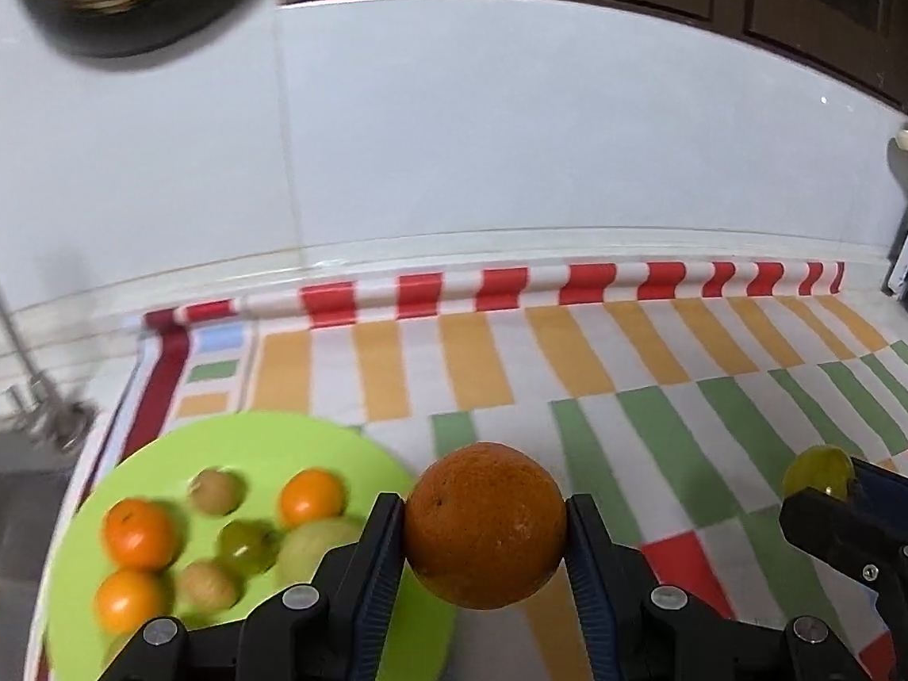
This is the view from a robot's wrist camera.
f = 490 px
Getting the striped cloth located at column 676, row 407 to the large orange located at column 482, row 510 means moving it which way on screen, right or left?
Left
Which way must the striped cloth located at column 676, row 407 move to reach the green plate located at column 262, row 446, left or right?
Left
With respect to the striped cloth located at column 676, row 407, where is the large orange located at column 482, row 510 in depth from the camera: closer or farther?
Closer
